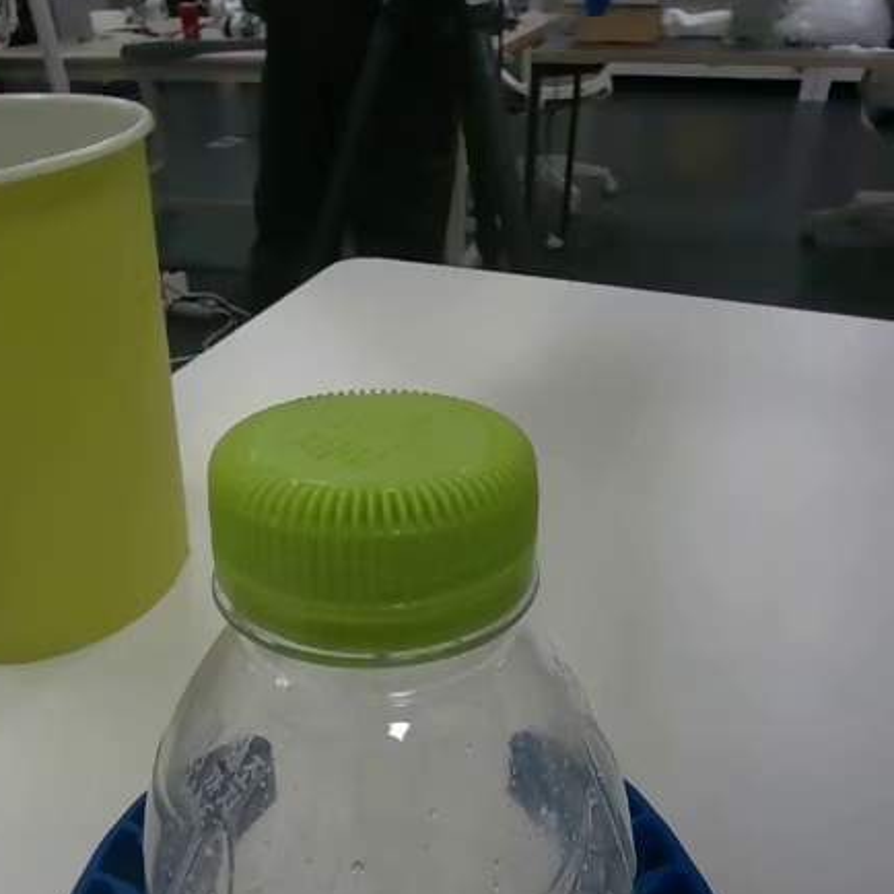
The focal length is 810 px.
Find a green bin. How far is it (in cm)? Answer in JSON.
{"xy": [29, 410], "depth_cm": 33.0}
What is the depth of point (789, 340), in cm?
68.2
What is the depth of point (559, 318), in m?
0.73
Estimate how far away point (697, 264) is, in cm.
303.0
